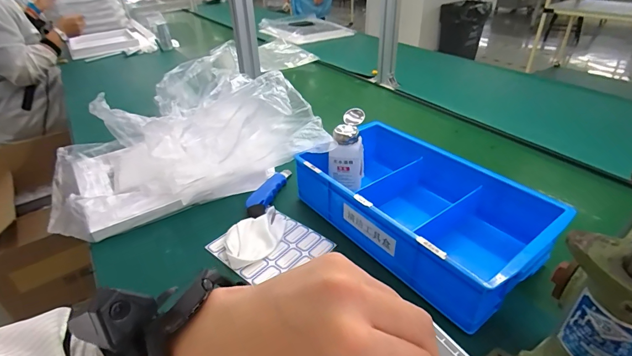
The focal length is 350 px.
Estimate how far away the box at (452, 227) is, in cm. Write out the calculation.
Opposite edges: (299, 153), (494, 313)
True size: about 37.6 cm
Apparent size = sqrt((494 - 299)^2 + (313 - 153)^2) = 252 px
Depth = focal length * true size / apparent size = 350 * 37.6 / 252 = 52.2 cm
